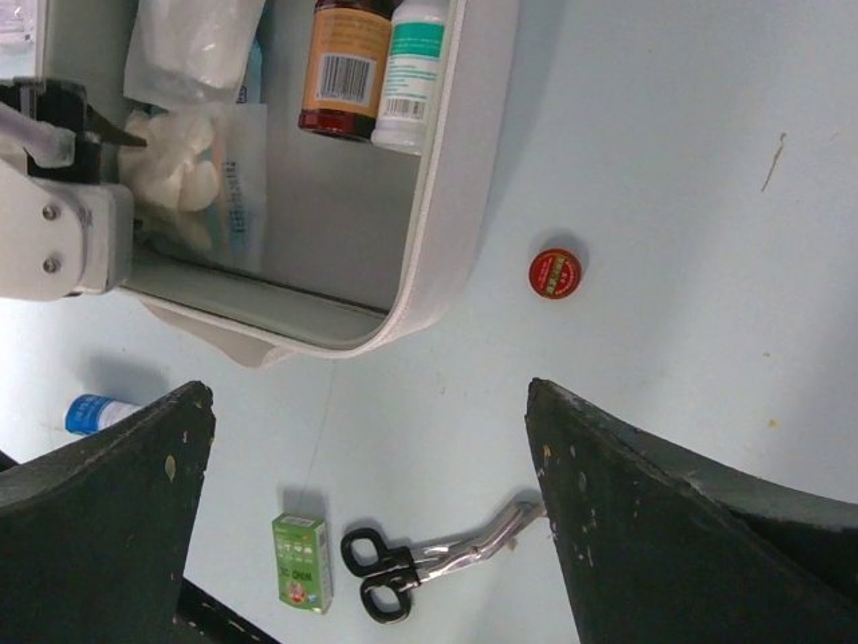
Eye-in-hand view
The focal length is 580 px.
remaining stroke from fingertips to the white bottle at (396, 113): 169 millimeters
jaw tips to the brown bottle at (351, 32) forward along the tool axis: 206 millimeters
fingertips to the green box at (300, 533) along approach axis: 52 millimeters
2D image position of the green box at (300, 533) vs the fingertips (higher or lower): lower
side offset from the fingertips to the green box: left: 45 millimeters
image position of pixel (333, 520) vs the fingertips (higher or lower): lower
